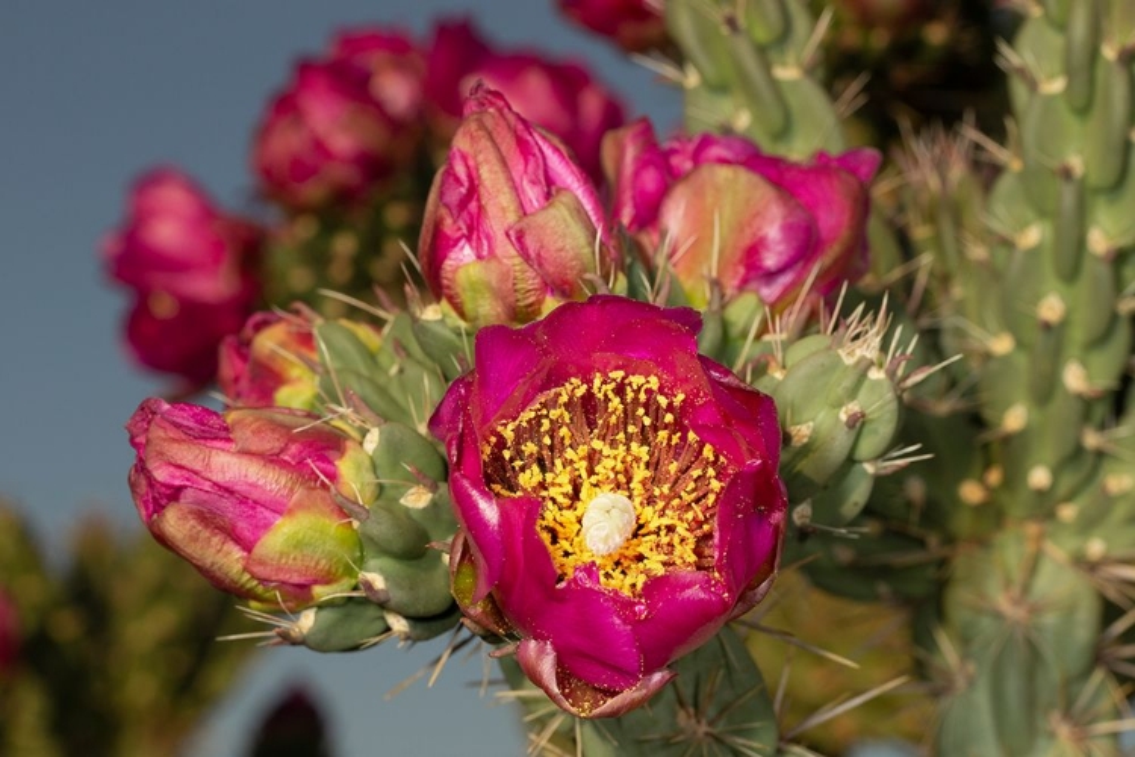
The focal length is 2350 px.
Is it the flower bud seen at 740,212 or the magenta flower seen at 609,497 that's closer to the camera?
The magenta flower, it seems.
how far away is the flower bud seen at 740,212 from the magenta flower seen at 609,497
Report lengths in meters.
Roughly 0.064 m.
how far the flower center seen at 612,477 from the spot at pixel 677,629
Report lengths in meters.
Around 0.027 m, point to point.
Please report the distance between the lens and the flower center seen at 612,477. Report lengths in meters.
0.309 m, roughly.
